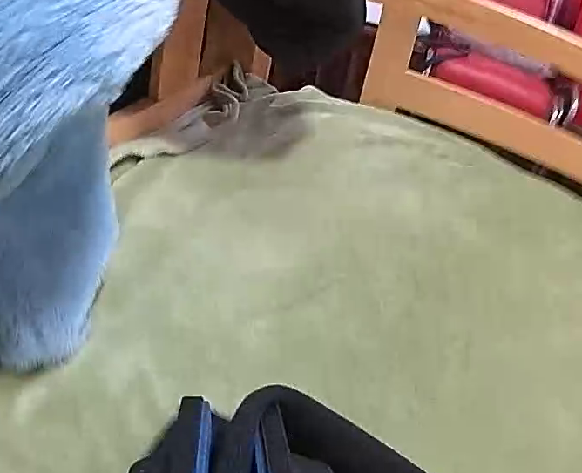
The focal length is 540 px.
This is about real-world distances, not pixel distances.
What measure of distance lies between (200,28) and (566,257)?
0.585 metres

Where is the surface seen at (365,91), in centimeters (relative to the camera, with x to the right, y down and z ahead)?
(12.5, -23.8, 85.8)

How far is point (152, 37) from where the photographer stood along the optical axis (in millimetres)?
232

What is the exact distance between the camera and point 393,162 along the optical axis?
2.422ft

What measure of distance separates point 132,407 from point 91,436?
0.126ft

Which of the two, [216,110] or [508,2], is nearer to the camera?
[216,110]

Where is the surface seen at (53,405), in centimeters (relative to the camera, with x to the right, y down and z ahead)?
(-15.9, 11.4, 32.5)

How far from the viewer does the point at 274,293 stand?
1.570 feet

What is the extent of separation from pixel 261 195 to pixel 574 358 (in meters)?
0.392

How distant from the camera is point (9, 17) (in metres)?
0.179

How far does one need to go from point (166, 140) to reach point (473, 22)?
49.1 centimetres

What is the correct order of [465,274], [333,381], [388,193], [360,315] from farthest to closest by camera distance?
[388,193] > [465,274] > [360,315] > [333,381]

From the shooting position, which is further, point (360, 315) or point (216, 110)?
point (216, 110)

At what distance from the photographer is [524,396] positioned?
438 mm

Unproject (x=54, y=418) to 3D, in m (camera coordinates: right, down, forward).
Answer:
(-0.156, 0.120, 0.317)

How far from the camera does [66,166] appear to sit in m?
0.358

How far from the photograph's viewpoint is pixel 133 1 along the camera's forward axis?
221 millimetres

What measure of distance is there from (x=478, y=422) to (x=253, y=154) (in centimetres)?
43.4

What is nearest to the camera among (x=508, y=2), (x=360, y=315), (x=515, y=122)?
(x=360, y=315)

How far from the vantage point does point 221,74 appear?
2.713ft

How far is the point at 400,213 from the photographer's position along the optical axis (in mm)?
647

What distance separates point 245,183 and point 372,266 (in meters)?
0.186

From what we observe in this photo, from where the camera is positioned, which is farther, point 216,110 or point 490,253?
point 216,110
